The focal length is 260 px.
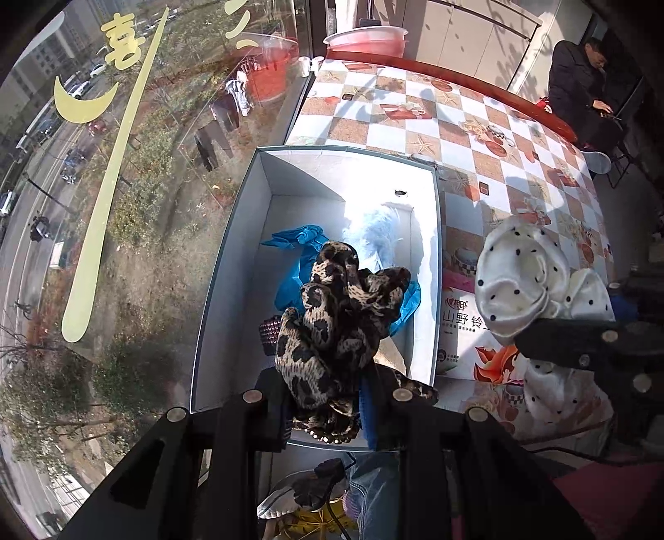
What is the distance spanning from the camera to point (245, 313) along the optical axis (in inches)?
11.77

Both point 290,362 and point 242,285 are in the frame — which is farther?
point 242,285

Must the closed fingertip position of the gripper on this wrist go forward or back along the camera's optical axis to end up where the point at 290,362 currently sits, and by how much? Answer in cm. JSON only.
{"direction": "back", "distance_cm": 4.7}

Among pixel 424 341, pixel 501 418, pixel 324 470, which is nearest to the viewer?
pixel 424 341

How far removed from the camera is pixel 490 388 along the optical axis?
10.60 inches

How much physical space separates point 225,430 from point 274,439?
15 mm

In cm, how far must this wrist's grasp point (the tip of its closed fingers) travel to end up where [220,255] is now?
14.5

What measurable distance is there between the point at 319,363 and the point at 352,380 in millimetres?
21

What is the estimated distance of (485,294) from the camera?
0.269 feet

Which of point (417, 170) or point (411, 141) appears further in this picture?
point (411, 141)

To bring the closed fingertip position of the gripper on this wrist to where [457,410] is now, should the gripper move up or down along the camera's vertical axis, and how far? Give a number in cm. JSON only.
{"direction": "down", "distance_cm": 12.6}

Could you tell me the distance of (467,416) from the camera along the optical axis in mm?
63

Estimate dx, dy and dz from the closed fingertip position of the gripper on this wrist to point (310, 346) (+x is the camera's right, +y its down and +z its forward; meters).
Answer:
(-0.005, -0.013, -0.045)

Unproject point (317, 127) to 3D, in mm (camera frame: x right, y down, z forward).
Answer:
(-14, -271, 383)

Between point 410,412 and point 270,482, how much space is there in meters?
0.946

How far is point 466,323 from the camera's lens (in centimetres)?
23.1

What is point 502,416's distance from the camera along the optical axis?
254 mm

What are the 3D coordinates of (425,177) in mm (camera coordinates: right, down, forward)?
(115, -122, 259)

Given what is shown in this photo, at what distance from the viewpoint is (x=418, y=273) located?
280 mm

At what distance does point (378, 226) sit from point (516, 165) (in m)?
0.385

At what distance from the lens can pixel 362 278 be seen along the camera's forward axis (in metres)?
0.102

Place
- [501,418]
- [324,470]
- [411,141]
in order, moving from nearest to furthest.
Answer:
[501,418] < [411,141] < [324,470]

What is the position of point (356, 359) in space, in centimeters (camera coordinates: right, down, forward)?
(1.2, 2.9, 9.4)

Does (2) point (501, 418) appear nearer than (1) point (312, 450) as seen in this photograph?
Yes

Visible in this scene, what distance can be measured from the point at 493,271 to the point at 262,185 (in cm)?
28.6

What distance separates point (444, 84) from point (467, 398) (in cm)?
64.5

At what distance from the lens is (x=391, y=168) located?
264 mm
